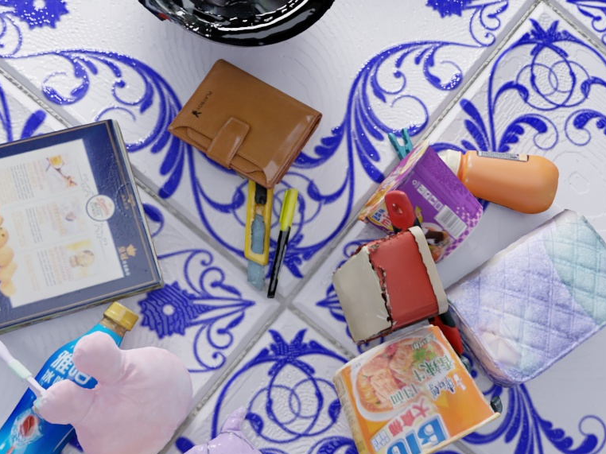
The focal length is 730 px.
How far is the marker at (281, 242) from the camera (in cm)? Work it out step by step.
Edges: (292, 188), (270, 298)
Real size across the view ~ 12.1 cm
Size in pixels = sqrt((292 - 270)**2 + (298 - 188)**2) = 112 px
Depth = focal length * real size / size in pixels = 730 * 12.1 / 112 = 78.9 cm
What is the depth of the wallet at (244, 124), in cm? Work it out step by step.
Edges: (191, 95), (298, 155)
Real size across the view ~ 13.2 cm
Size in pixels = sqrt((298 - 191)**2 + (155 - 95)**2) = 123 px
Depth = focal length * real size / size in pixels = 730 * 13.2 / 123 = 78.3 cm
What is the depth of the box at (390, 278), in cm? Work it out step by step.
Edges: (338, 301), (435, 264)
Real size across the view ~ 10.3 cm
Size in pixels = sqrt((435 - 338)**2 + (301 - 264)**2) = 104 px
Depth = focal length * real size / size in pixels = 730 * 10.3 / 104 = 72.3 cm
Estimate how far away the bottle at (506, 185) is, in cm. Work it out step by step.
Edges: (442, 160), (558, 172)
Real size across the view ~ 13.3 cm
Size in pixels = sqrt((558 - 442)**2 + (172 - 160)**2) = 117 px
Depth = focal length * real size / size in pixels = 730 * 13.3 / 117 = 83.0 cm
